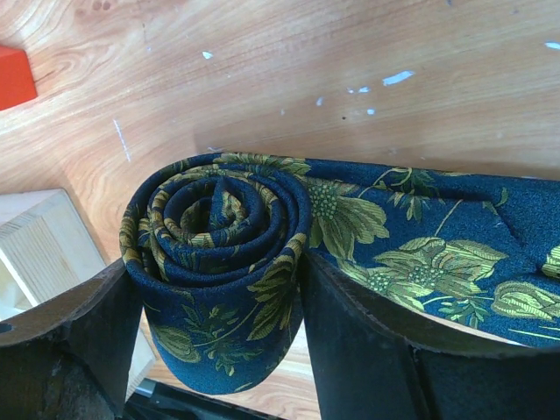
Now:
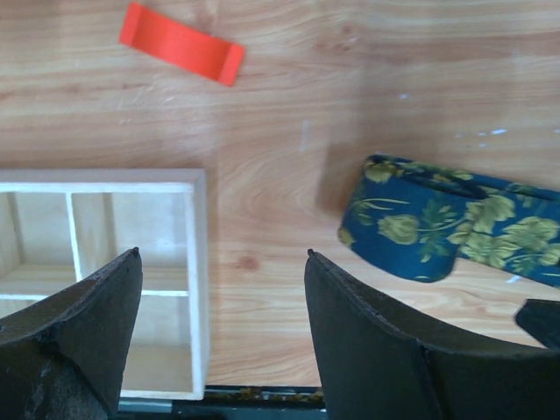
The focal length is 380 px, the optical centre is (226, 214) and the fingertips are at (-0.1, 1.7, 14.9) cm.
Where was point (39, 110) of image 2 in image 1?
out of view
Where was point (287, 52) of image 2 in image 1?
[55, 35]
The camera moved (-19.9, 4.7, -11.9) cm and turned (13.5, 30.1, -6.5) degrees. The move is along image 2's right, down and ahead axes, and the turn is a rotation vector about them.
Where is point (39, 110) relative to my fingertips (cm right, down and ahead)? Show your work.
Match in image 1: out of view, so can't triangulate
Estimated depth ~ 27.4 cm
Right of the camera ~ -13.6 cm
Down from the camera ~ -7.6 cm
From the fingertips = (right, down, depth) - fingertips = (-13.6, -7.6, 27.4) - (-0.1, 1.7, 14.9) = (-13.5, -9.3, 12.5) cm
Between the fingers? no
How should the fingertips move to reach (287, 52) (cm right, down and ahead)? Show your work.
Match in image 1: (55, 35)
Lens distortion: small
Without the rotation = (55, 35) rotated by (-13.5, -30.1, 6.5) degrees = (-222, 41)
Parallax in x = -222 - 287 = -509 px
Pixels from centre = -222 - 226 = -448 px
Depth = (focal length * move right - pixels from centre * move ahead) / parallax = (380 * (-19.9) - (-448) * (-11.9)) / (-509) = (-7562 - 5331.2) / (-509) = -12893.2 / (-509) = 25.3 cm
Right of the camera = (x - centre x) * depth / focal length = (287 - 226) * 25.3 / 380 = 4.1 cm
Down from the camera = (y - centre y) * depth / focal length = (52 - 214) * 25.3 / 380 = -10.8 cm
From the fingertips = (right, down, depth) - fingertips = (4.1, -10.8, 25.3) - (-0.1, 1.7, 14.9) = (4.2, -12.5, 10.4) cm
Between the fingers? no
